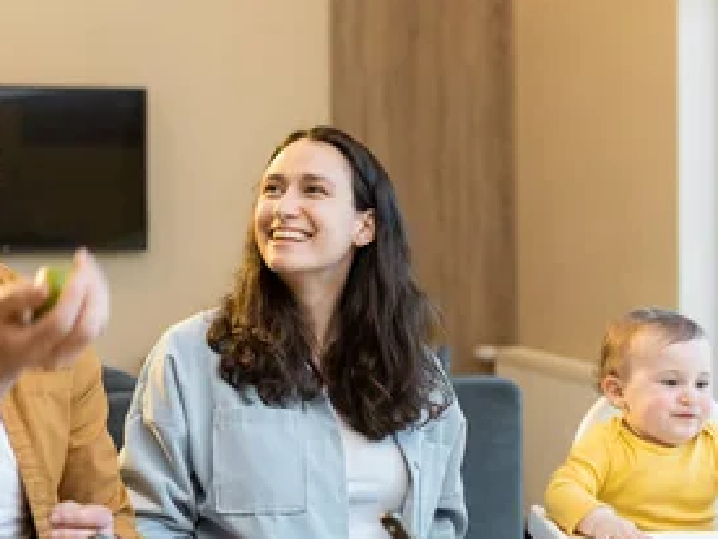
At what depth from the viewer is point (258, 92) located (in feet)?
20.9

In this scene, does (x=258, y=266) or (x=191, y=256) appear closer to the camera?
(x=258, y=266)

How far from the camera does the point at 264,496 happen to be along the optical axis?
2.20m

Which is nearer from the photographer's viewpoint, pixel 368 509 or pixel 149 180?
pixel 368 509

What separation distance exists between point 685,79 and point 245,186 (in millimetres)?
2065

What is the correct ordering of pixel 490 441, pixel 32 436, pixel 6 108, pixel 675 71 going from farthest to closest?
pixel 6 108 → pixel 675 71 → pixel 490 441 → pixel 32 436

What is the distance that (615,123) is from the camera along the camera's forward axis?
545 centimetres

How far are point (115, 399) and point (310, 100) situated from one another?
3.17 metres

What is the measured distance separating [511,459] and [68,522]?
6.10ft

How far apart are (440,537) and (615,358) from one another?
0.55 m

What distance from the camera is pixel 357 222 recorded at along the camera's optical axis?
244 centimetres

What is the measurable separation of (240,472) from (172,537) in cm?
13

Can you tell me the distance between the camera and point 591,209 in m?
5.70

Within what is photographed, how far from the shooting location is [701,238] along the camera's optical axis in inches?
196

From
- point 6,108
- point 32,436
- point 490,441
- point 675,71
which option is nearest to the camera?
point 32,436

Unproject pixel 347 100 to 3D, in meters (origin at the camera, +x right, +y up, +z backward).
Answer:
(-0.05, 0.67, -6.42)

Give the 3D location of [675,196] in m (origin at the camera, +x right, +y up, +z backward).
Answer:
(0.97, 0.22, -4.97)

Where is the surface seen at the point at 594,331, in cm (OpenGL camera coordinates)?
(82, -22, -566)

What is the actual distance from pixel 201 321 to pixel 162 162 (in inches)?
158

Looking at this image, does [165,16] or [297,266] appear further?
[165,16]

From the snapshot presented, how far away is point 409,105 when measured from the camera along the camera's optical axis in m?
6.46

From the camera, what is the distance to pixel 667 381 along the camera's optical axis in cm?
264

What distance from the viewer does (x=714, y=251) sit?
4985 mm
